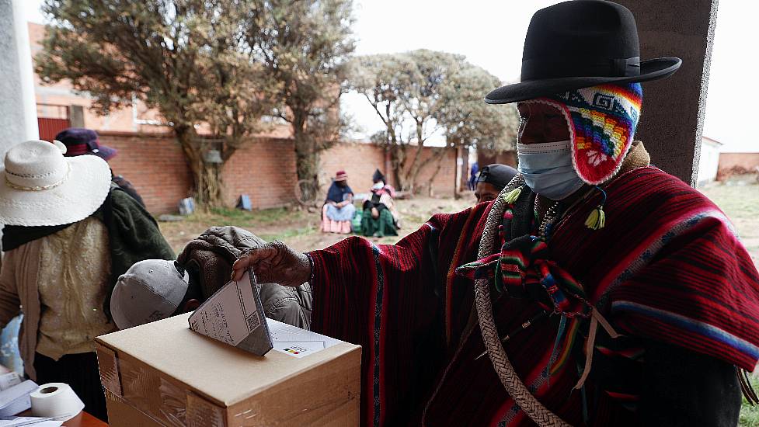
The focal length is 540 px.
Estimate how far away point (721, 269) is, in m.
0.676
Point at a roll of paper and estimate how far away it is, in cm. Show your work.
Location: (56, 401)
Opposite edges: (29, 397), (84, 405)
Size in the image = √((84 - 29)² + (405 - 397)²) = 56 px
Actual size ≈ 11.9 cm
Distance from the camera = focal length × actual size / size in the image = 540 × 11.9 / 56 = 114.8 cm
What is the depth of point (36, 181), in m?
1.553
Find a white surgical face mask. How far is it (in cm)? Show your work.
Location: (548, 168)
Opposite edges: (517, 144), (575, 191)
Size in the image = √((575 - 517)² + (191 - 144)²) = 75 px
Actual size ≈ 11.8 cm
Distance from the camera = focal length × actual size / size in the image = 540 × 11.8 / 75 = 85.0 cm
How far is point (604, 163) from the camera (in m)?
0.787
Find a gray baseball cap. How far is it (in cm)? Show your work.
Location: (148, 293)
Opposite edges: (112, 315), (183, 270)
Size in the image = √((183 - 112)² + (315 - 270)²) = 84 px
Actual size ≈ 19.4 cm
Distance from the camera = focal length × actual size / size in the image = 540 × 19.4 / 84 = 124.7 cm
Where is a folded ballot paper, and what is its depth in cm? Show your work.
Location: (235, 317)
Opposite edges: (208, 298), (271, 341)
Size in the image = √((271 - 208)² + (341 - 298)²) = 76 px
Actual size ≈ 11.6 cm
Distance from the camera = focal length × actual size / size in the image = 540 × 11.6 / 76 = 82.4 cm
